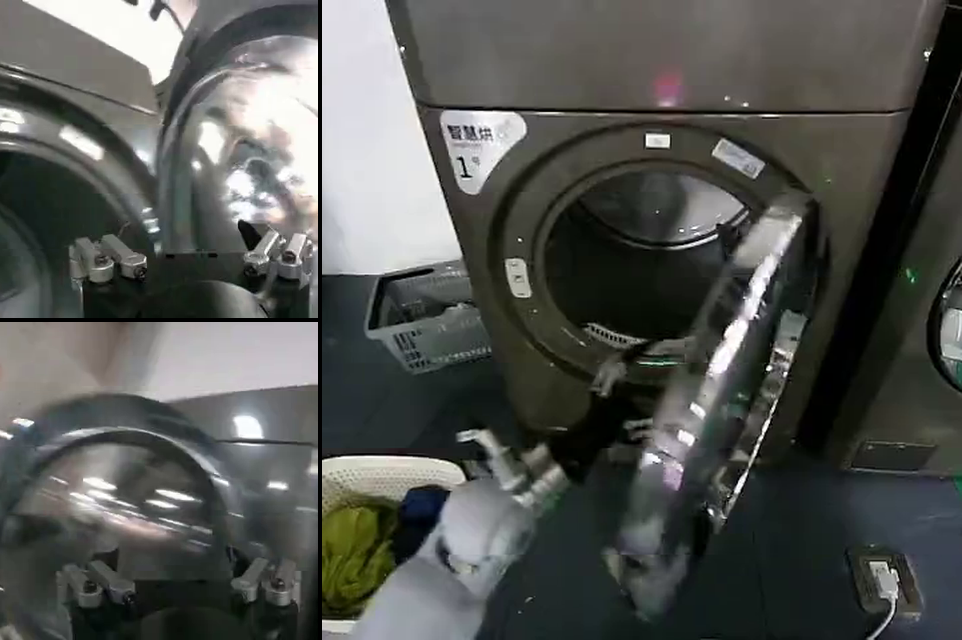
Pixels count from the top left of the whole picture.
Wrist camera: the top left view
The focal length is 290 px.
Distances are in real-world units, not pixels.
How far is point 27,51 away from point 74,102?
9.9 centimetres

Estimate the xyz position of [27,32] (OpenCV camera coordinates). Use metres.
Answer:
(-0.203, -0.196, 0.454)

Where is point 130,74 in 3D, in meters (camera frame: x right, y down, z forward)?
(-0.058, -0.178, 0.608)

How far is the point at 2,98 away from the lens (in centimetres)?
38.2

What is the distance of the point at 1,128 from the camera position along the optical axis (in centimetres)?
36.8

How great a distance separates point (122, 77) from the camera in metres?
0.583

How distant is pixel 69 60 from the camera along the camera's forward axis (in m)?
0.496

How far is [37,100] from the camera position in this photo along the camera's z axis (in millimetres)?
413

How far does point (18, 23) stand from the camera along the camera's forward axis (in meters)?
0.447

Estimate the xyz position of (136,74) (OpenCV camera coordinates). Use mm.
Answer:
(-47, -182, 624)

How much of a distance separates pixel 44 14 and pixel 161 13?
2124mm

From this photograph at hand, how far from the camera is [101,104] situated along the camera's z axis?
512 mm

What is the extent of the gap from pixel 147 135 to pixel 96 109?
0.117m

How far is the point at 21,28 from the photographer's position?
448 mm

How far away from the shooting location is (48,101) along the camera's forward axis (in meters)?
0.424
